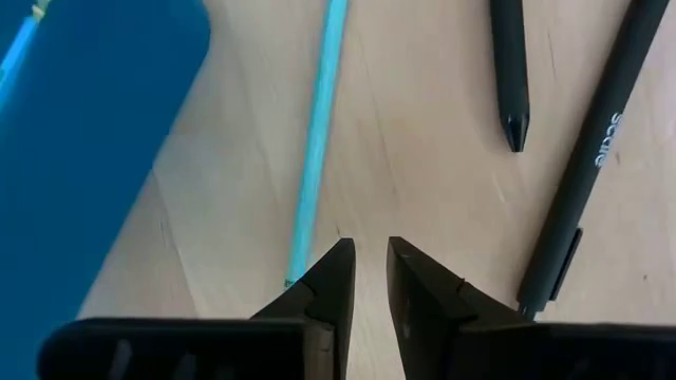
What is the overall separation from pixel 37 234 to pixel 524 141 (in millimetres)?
159

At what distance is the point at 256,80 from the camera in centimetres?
13.5

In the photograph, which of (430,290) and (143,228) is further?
(143,228)

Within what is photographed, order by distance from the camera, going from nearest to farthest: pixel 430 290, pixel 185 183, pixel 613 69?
pixel 430 290
pixel 613 69
pixel 185 183

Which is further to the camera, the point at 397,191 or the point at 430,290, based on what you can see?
the point at 397,191

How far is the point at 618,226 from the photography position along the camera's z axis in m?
0.127

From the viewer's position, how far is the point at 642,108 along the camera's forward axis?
0.399ft

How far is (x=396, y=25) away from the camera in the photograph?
127 millimetres

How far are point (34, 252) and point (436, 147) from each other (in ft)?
0.446

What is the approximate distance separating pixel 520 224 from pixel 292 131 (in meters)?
0.095

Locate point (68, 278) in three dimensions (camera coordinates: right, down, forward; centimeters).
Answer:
(-10.2, 3.1, 12.6)

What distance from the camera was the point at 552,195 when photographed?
5.05 inches

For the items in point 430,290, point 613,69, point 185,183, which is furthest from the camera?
point 185,183

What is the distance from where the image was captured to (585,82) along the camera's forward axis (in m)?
0.122

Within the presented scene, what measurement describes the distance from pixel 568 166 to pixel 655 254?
0.048 metres

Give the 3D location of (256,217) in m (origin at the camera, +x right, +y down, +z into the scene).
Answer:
(-0.035, 0.010, 0.141)

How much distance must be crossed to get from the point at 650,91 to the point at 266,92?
0.460 feet

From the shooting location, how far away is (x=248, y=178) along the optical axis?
13.9 cm

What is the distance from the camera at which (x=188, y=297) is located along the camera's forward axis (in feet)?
0.485

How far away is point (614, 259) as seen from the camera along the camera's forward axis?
0.129 m

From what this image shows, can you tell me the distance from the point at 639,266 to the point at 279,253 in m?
0.139

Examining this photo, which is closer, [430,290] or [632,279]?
[430,290]

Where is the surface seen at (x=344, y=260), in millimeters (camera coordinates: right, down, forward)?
(1, 17, 87)
